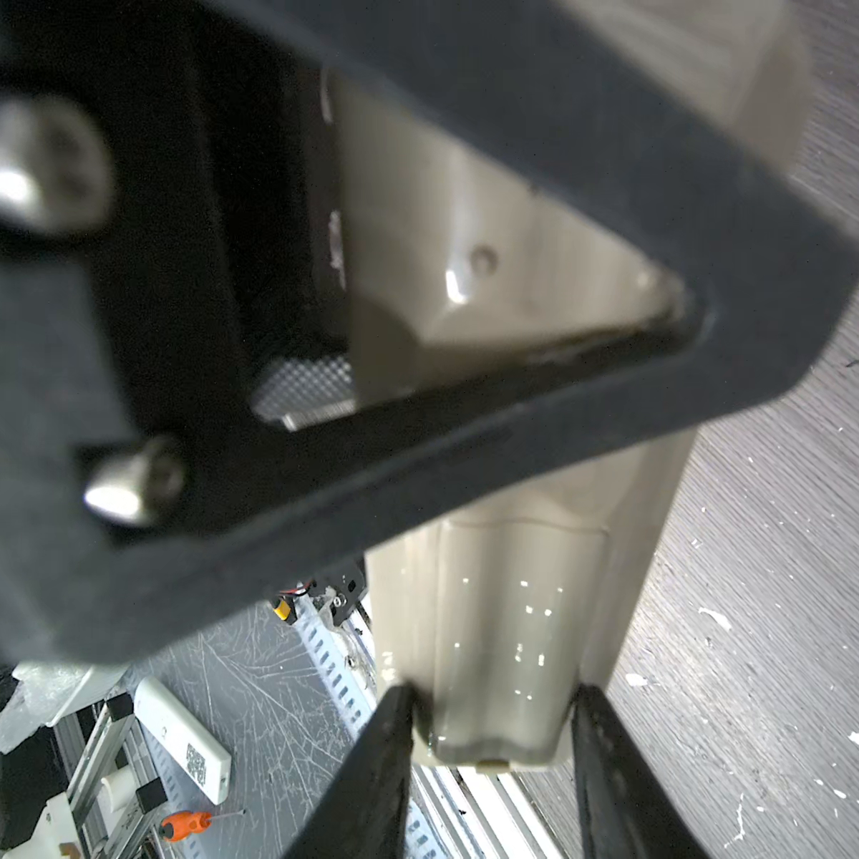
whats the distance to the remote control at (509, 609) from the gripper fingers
approximately 1.3 inches
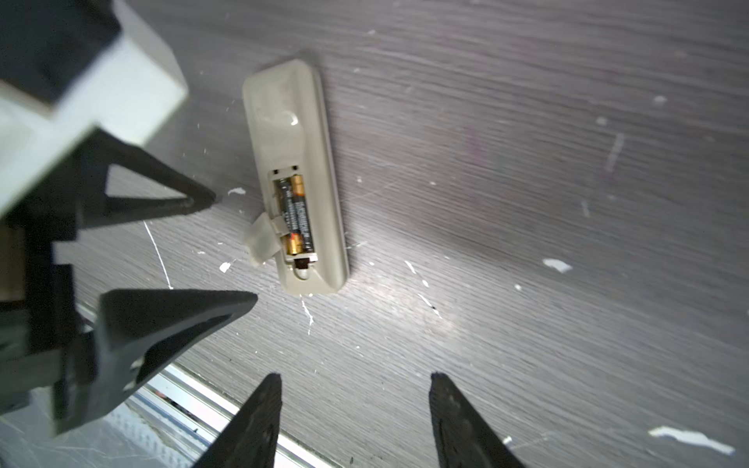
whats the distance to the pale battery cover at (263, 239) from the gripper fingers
approximately 4.3 inches
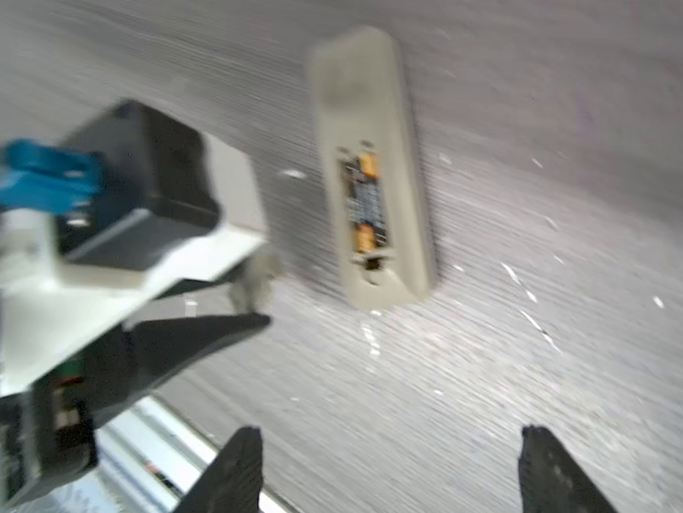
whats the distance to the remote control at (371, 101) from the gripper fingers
approximately 6.4 inches
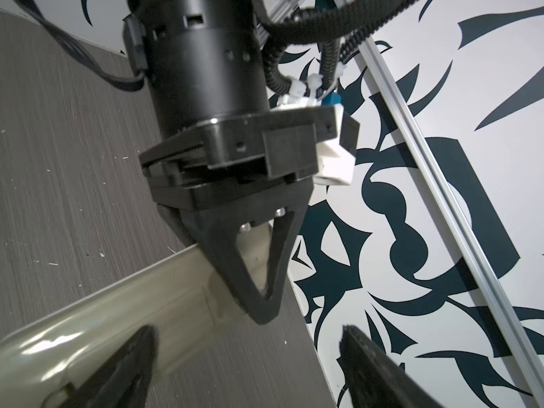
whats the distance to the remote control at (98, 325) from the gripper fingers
approximately 2.3 inches
